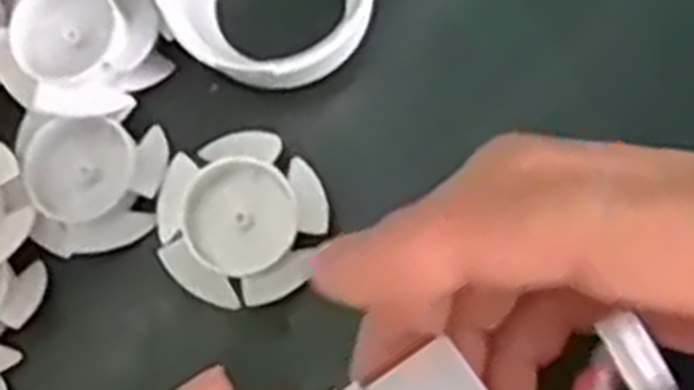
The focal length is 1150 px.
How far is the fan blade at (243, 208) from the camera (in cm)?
28.1
